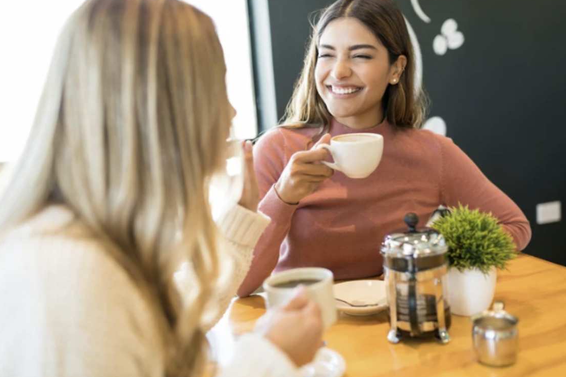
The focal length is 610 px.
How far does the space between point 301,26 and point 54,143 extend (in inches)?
78.0

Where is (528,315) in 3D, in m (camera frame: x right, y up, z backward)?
(0.49, -0.25, -1.22)

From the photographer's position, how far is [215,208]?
1.51 metres

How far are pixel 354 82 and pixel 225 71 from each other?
0.88 metres

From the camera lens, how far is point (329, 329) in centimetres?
122

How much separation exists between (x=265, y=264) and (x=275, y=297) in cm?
64

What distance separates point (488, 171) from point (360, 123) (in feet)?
5.23

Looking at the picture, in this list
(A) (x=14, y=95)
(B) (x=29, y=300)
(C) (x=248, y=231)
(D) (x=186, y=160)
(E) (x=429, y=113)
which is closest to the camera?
(B) (x=29, y=300)

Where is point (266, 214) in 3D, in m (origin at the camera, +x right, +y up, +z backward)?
(-0.04, -0.06, -1.51)

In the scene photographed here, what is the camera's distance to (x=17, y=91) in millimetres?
2459

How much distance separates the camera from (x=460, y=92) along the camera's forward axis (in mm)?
3006

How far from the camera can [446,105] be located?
9.79 ft

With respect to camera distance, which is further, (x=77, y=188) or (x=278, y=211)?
(x=278, y=211)

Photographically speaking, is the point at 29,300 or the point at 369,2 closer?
the point at 29,300

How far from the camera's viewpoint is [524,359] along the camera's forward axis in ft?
3.40

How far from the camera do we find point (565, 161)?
3.33 metres

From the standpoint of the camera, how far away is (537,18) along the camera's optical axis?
313 centimetres

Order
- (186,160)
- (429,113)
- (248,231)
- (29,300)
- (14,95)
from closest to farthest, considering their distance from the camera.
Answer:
(29,300) → (186,160) → (248,231) → (14,95) → (429,113)

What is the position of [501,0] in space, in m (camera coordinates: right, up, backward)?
(1.07, 0.92, -3.02)

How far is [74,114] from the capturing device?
0.76m

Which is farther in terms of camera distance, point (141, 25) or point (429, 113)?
point (429, 113)

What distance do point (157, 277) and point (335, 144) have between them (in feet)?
2.06

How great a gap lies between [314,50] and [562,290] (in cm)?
94
